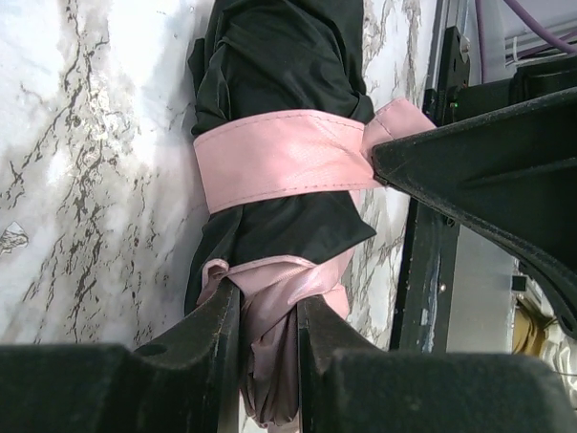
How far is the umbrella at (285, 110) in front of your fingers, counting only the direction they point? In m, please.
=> 0.037 metres.
